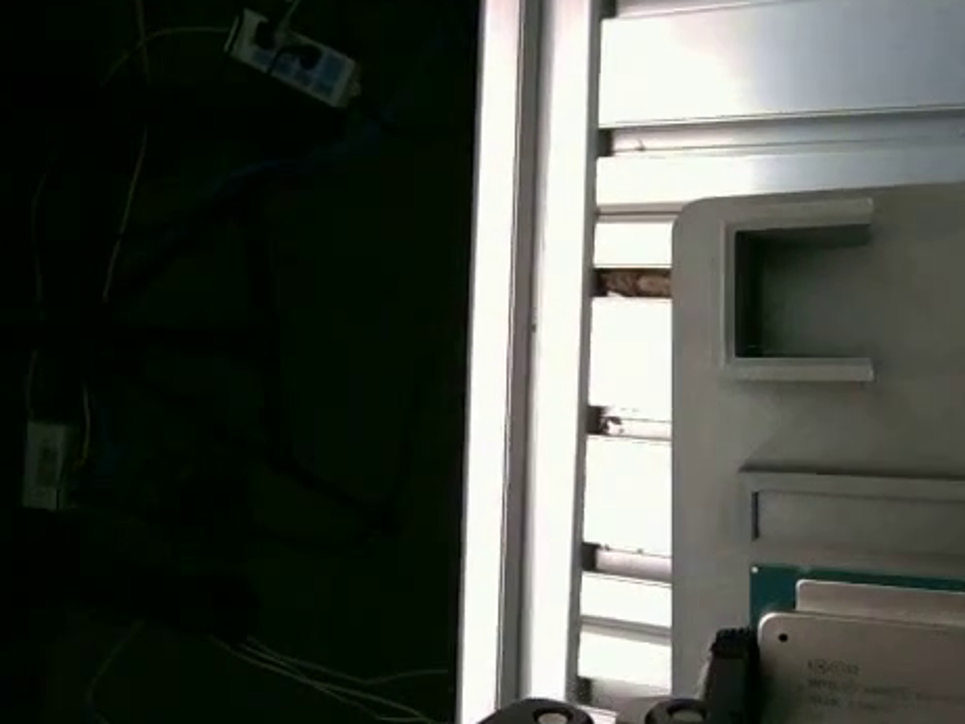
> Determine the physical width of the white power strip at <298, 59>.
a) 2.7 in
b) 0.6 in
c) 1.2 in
a
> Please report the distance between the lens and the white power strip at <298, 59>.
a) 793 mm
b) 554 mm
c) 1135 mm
c
